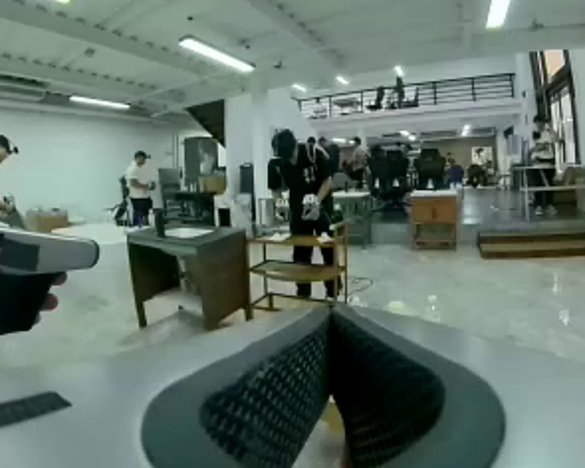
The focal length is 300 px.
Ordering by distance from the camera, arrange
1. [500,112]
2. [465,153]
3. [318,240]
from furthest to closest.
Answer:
[465,153] > [500,112] > [318,240]

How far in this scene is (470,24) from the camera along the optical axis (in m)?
2.462

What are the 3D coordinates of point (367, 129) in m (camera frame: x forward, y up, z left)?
(4.987, 1.843, -1.340)

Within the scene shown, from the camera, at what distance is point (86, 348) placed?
196.1 cm

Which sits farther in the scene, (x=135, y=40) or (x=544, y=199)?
(x=544, y=199)

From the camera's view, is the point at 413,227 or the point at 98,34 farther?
the point at 413,227

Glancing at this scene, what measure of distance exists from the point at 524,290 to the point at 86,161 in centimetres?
664.8

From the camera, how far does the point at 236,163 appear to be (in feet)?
16.809

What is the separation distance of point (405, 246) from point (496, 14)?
3056 millimetres

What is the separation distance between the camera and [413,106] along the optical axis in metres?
4.601

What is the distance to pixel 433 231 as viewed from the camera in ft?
12.274

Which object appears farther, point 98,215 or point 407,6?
point 98,215

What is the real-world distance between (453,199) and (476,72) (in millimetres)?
2755

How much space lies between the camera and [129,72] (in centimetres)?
398.2

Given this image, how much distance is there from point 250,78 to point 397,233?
3.359m

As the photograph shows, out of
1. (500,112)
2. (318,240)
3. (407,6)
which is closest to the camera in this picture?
(318,240)

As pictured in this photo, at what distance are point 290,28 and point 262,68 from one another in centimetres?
141.6

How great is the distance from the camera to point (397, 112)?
4.692 m

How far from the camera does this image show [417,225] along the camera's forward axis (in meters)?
3.810

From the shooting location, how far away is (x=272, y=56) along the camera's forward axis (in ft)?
12.196

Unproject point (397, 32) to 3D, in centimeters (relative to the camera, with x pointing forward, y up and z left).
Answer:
(300.9, 248.7, -128.9)

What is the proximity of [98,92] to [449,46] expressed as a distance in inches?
221.39

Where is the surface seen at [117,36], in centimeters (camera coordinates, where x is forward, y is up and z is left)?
(279.2, 215.3, 213.9)
